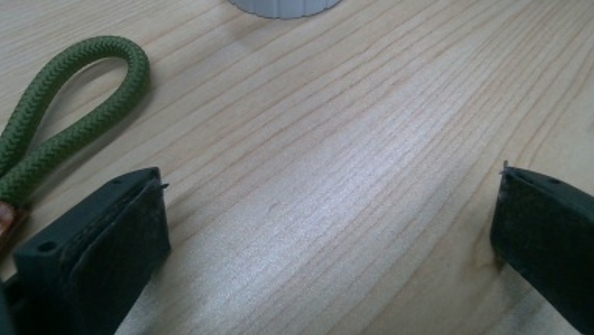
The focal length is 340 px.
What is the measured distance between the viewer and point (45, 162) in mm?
96

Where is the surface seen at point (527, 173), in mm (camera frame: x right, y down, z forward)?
(52, 1, 76)

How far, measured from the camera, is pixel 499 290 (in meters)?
0.089

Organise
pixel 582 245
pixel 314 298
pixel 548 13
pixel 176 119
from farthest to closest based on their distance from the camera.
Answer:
1. pixel 548 13
2. pixel 176 119
3. pixel 314 298
4. pixel 582 245

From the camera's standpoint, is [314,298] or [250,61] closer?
[314,298]

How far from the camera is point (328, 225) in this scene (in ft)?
0.316

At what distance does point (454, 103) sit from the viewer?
0.115m

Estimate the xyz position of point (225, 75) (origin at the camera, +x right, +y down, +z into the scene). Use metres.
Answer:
(-0.026, -0.033, 0.120)

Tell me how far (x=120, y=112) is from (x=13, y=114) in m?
0.031

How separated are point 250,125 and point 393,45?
2.47 inches

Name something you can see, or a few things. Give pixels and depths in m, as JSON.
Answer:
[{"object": "strap", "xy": [63, 106], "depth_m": 0.114}]

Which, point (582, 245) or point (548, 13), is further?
point (548, 13)

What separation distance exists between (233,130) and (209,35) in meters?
0.045

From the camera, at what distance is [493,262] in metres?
0.092

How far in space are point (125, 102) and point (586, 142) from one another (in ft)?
0.489

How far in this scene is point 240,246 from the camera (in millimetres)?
94

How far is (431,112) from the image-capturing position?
11.3cm

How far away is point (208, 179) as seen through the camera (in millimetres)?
102
